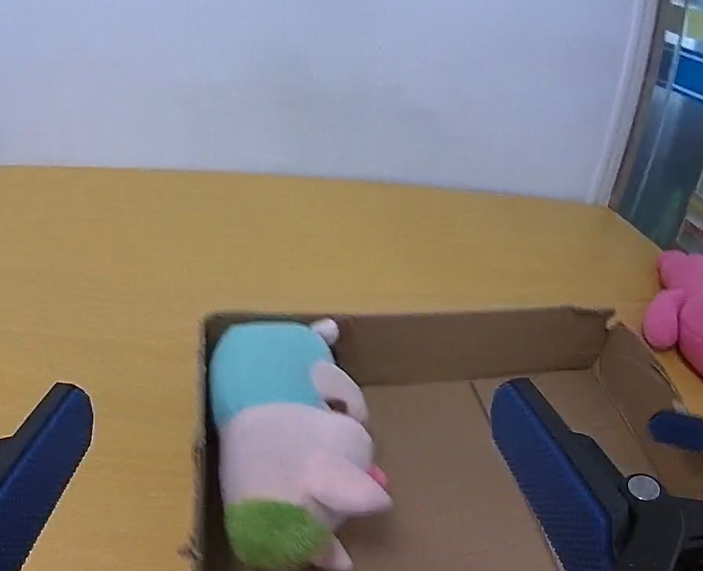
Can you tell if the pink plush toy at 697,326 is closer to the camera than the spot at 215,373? Nope.
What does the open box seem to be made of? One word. Cardboard
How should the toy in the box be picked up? Close the gripper gently around its soft body and lift it straight up, clear of the box walls.
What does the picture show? A gripper reaches over an open box holding a pink, teal and green plush toy on a yellowish table, with a bright pink toy partly visible at the right.
